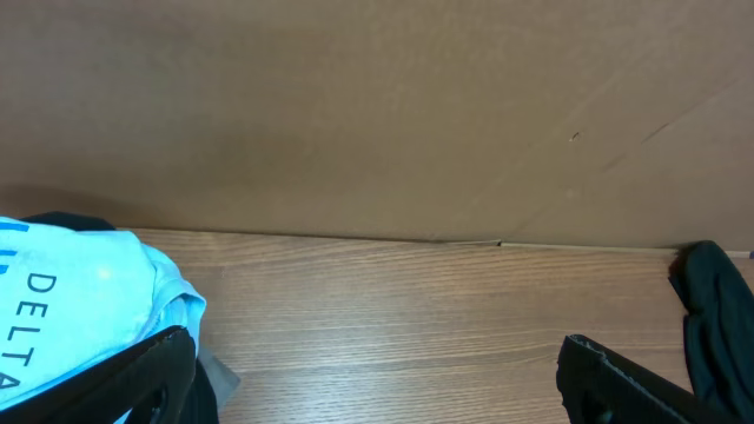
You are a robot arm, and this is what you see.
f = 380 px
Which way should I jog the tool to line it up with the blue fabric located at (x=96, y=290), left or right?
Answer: left
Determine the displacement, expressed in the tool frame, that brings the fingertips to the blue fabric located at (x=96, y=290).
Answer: 20.1 cm left, then 9.8 cm down, then 14.8 cm forward
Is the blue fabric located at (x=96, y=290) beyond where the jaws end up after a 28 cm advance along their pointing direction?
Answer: No
